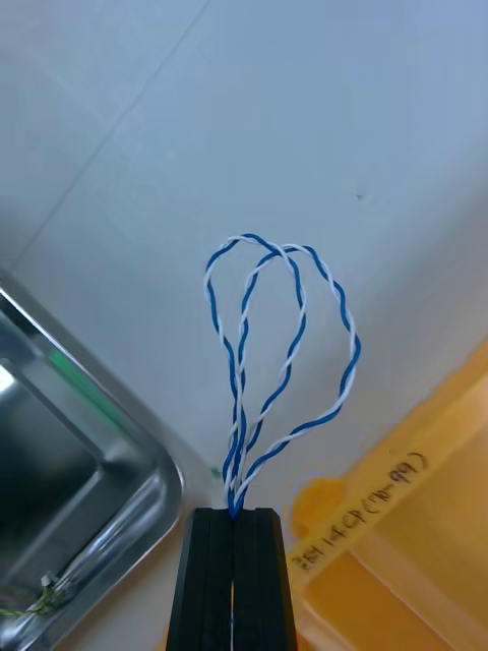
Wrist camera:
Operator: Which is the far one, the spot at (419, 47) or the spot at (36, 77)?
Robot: the spot at (36, 77)
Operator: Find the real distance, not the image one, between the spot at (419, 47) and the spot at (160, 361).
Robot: 23.4 centimetres
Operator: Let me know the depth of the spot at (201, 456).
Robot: 26.1 centimetres
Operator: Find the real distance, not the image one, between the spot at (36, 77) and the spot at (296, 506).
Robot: 32.0 centimetres
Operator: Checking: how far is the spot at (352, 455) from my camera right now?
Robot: 24.5 centimetres
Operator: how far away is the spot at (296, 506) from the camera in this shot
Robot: 25.2 centimetres
